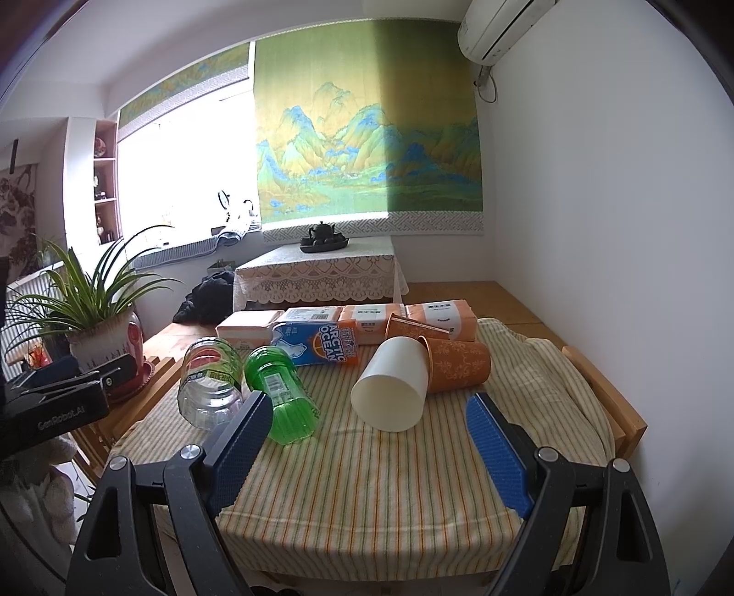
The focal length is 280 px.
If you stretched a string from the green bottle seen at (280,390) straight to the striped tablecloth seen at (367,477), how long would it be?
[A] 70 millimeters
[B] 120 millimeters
[B] 120 millimeters
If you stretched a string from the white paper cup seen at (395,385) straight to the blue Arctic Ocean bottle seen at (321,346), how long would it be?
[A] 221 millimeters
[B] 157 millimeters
[B] 157 millimeters
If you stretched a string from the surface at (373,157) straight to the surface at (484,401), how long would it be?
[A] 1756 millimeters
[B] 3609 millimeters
[A] 1756 millimeters
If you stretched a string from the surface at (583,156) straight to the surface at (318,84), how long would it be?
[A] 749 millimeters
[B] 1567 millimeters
[B] 1567 millimeters
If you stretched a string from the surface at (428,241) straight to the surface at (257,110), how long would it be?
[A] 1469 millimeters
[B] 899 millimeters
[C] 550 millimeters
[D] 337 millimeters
[A] 1469 millimeters
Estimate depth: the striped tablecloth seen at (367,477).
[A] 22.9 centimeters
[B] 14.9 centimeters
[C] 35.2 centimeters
[A] 22.9 centimeters
